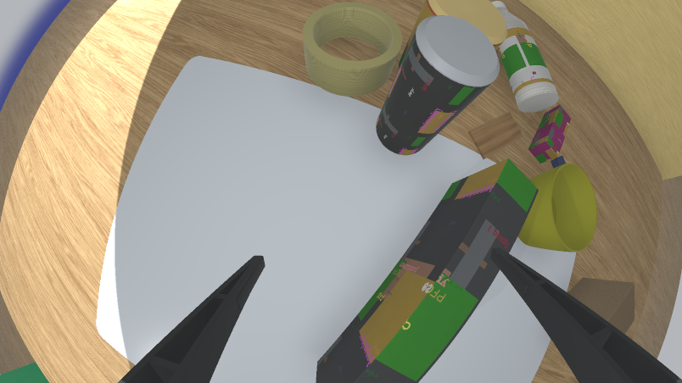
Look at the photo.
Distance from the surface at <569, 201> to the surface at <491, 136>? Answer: 125 millimetres
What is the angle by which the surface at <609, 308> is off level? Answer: 89°
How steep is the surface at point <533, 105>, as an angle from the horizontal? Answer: 90°
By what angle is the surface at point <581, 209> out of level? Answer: 87°
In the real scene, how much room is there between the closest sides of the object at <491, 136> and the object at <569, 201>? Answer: 45 millimetres
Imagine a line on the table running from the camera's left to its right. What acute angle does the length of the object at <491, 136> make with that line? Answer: 27°
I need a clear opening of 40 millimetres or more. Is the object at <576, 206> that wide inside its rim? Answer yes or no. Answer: yes
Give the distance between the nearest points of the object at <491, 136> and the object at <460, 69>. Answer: 51 millimetres
